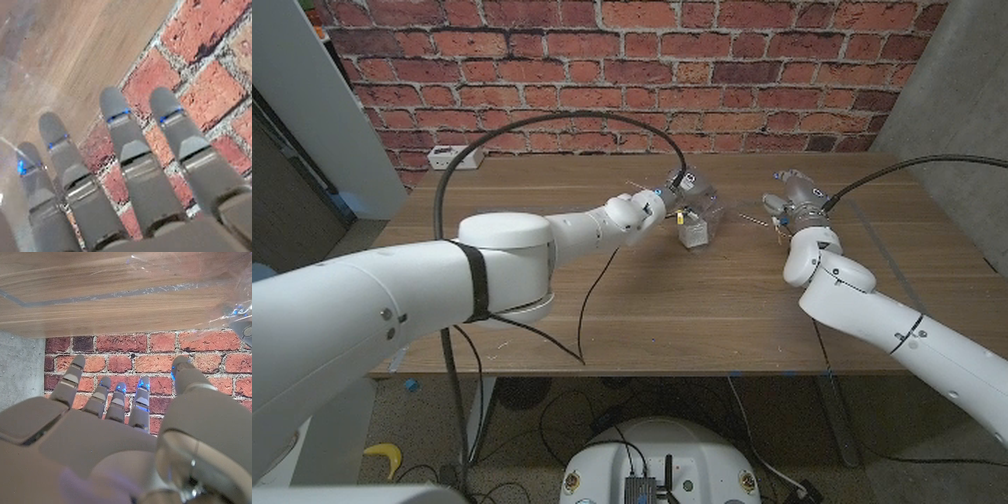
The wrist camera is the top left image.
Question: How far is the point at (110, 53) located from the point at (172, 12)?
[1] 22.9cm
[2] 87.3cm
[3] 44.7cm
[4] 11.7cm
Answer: 4

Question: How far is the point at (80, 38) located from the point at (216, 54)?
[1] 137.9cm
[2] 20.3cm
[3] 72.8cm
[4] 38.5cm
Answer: 2

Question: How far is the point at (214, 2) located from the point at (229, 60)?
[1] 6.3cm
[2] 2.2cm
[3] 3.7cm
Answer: 1

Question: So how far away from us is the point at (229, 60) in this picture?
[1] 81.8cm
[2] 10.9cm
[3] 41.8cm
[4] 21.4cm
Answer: 3

